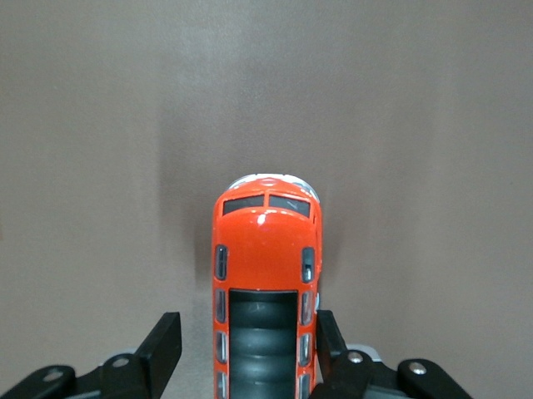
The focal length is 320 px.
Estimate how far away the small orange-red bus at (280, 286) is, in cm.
12.6
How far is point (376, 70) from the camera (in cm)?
16.9
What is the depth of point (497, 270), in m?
0.182
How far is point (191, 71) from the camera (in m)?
0.169
